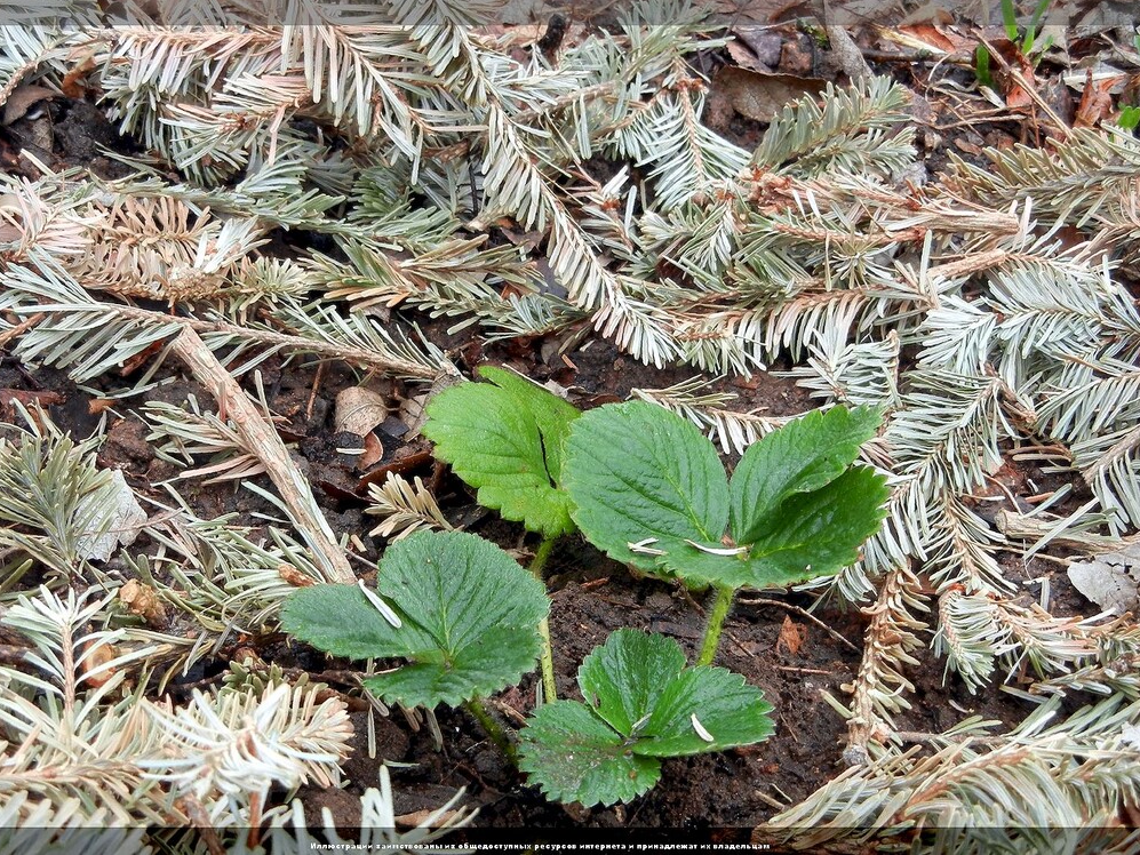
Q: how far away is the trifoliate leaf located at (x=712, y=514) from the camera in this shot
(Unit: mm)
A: Estimated at 304 millimeters.
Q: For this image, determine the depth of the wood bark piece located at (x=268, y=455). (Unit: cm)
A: 33.3 centimeters.
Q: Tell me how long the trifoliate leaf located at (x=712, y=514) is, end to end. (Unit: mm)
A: About 74 millimeters, I think.
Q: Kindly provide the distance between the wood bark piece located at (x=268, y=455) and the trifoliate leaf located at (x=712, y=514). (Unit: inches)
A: Straight line: 4.5 inches.
